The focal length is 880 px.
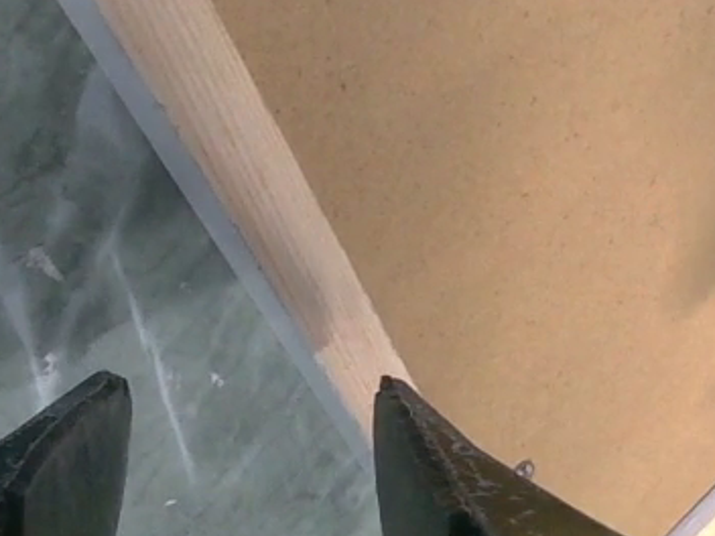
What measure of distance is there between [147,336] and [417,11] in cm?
7.7

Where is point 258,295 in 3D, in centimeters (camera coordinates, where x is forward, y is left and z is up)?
(17.4, 2.0, -0.6)

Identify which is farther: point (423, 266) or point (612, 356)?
point (612, 356)

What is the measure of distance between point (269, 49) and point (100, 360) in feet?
0.21

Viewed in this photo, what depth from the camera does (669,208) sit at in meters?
0.22

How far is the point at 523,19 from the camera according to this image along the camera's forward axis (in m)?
0.17

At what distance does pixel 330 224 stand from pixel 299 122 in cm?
2.1

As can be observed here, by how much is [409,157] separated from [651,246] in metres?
0.09

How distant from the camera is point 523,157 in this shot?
0.18m

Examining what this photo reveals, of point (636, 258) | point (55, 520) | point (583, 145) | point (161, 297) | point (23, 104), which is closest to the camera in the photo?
point (55, 520)

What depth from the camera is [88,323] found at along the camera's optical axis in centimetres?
15.5

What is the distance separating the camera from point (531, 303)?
20.4cm

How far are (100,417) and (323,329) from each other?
60mm

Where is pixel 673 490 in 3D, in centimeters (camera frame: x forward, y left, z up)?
(28.3, -9.9, -7.0)

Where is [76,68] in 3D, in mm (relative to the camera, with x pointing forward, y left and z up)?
(137, 45, 32)

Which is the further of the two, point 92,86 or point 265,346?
point 265,346

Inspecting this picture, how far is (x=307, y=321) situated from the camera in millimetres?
170

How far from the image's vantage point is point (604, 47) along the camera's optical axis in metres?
0.18

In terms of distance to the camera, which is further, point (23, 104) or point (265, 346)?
point (265, 346)

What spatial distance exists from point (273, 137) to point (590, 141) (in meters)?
0.08

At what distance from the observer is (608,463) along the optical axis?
253 millimetres

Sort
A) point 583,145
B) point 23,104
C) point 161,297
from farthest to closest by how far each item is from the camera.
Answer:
point 583,145, point 161,297, point 23,104

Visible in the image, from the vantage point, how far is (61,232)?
0.15m
